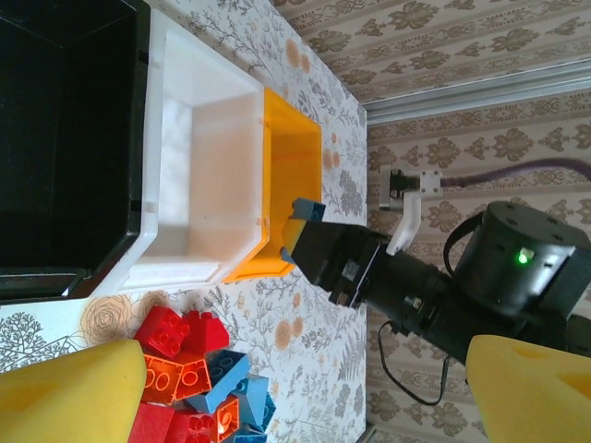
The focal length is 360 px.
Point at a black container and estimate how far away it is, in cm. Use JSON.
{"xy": [75, 54], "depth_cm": 23.2}
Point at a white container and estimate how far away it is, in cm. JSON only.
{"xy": [201, 205], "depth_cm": 33.0}
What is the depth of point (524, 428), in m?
0.072
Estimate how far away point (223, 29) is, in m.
0.397
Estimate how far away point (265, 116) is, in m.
0.323
